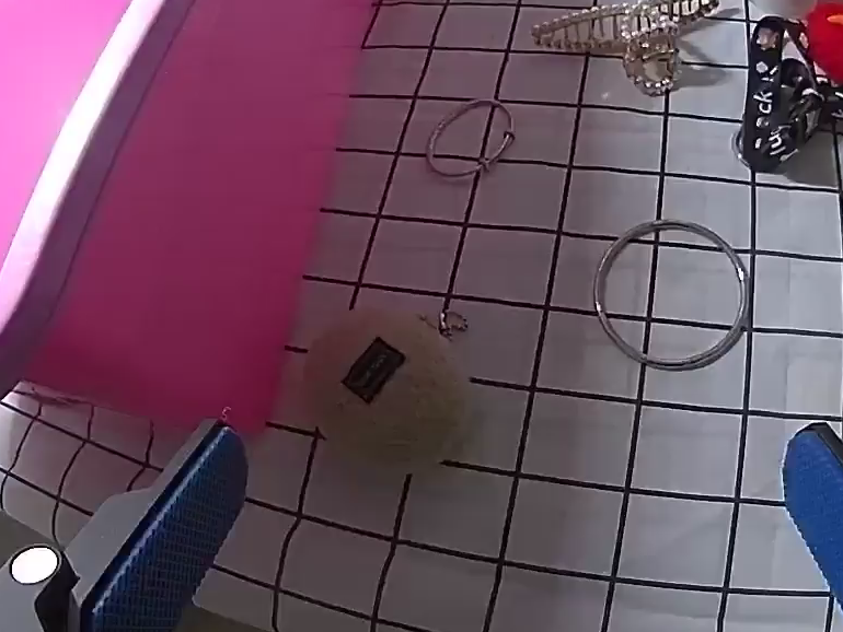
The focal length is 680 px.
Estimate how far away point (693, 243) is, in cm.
30.0
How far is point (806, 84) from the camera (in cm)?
30.5
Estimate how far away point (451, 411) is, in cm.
25.2
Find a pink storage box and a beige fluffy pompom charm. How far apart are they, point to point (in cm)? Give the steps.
Pink storage box: pixel (62, 179), depth ≈ 13.2 cm
Beige fluffy pompom charm: pixel (384, 386), depth ≈ 25.2 cm
Offset in the image plane ≈ 9.0 cm
Depth offset = 25.2 - 13.2 = 12.0 cm
Total distance = √(offset in the image plane² + depth offset²) = √(9.0² + 12.0²) = 15.0 cm
